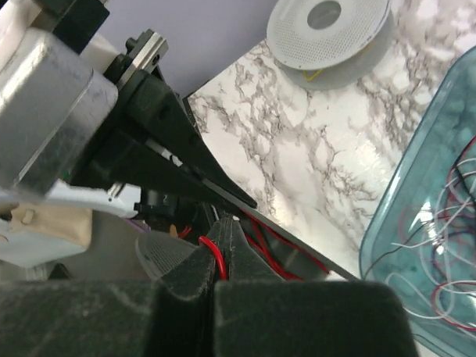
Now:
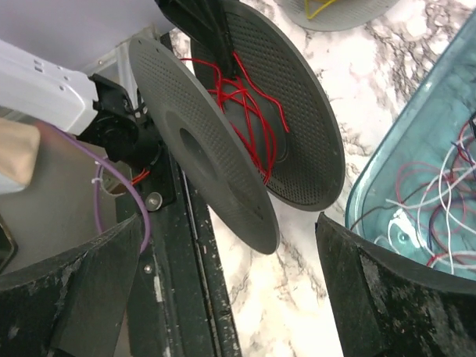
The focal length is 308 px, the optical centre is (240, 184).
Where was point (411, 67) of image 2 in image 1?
[401, 118]
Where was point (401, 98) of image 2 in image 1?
[395, 146]
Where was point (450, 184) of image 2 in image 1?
[445, 222]
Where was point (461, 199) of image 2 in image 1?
[456, 233]
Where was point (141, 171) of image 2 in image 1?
[184, 228]
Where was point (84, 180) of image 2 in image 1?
[135, 237]
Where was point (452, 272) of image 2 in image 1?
[453, 299]
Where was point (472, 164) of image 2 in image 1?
[461, 203]
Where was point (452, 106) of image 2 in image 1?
[440, 151]
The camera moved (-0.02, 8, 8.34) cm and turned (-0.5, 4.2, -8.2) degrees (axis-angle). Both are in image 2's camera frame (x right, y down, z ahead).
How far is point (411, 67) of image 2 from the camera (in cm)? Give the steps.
Match in image 1: (401, 118)
Lens distortion: small
Without the rotation = (401, 118) rotated by (0.5, -4.2, 8.2) degrees = (381, 139)
Parallax in y = 139 - 67 = 72 px
Pixels from centre = 139 - 184 = -45 px
Depth = (focal length × move down - pixels from centre × move ahead) / parallax = (308 × 8 - (-45) × 8.34) / 72 = (2464 - (-375.3)) / 72 = 2839.3 / 72 = 39.4 cm
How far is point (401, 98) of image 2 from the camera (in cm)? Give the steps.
Match in image 1: (395, 146)
Lens distortion: small
Without the rotation = (395, 146) rotated by (0.5, -4.2, 8.2) degrees = (372, 165)
Parallax in y = 165 - 98 = 67 px
Pixels from centre = 165 - 184 = -19 px
Depth = (focal length × move down - pixels from centre × move ahead) / parallax = (308 × 8 - (-19) × 8.34) / 67 = (2464 - (-158.46)) / 67 = 2622.46 / 67 = 39.1 cm
